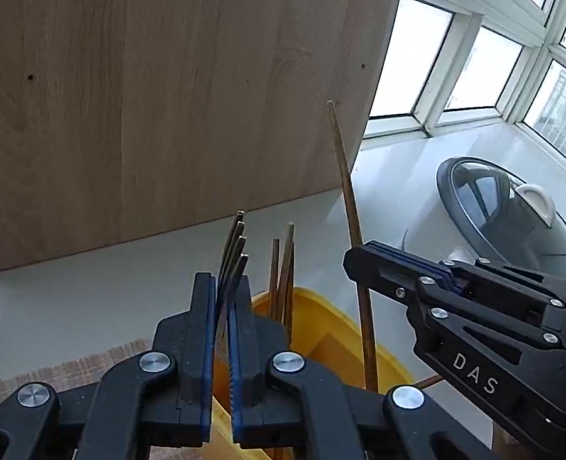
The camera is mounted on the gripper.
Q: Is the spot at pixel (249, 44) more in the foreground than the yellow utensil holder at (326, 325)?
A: nope
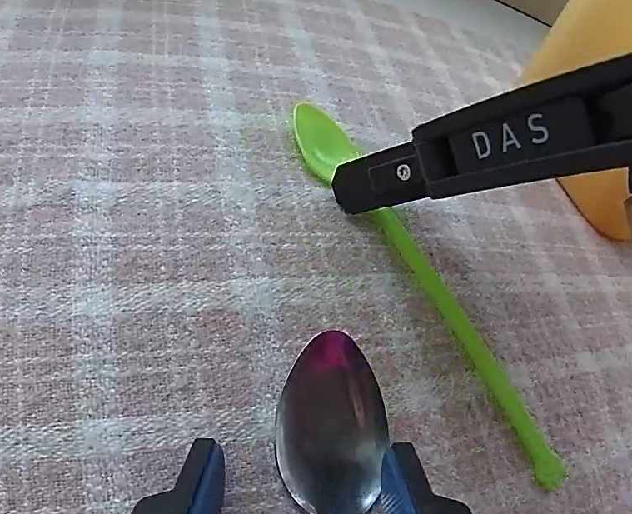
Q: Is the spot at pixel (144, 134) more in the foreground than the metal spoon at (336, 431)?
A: nope
